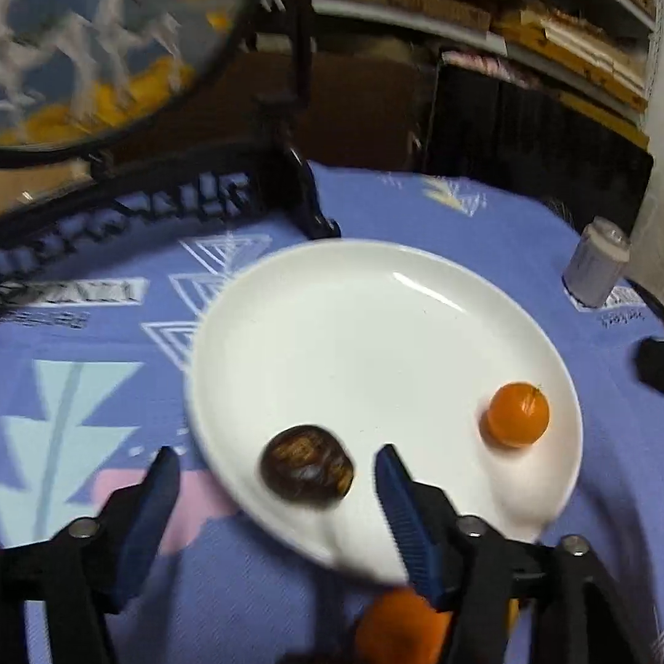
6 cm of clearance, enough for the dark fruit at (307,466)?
Yes
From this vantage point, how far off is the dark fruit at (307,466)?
Approximately 17.3 cm
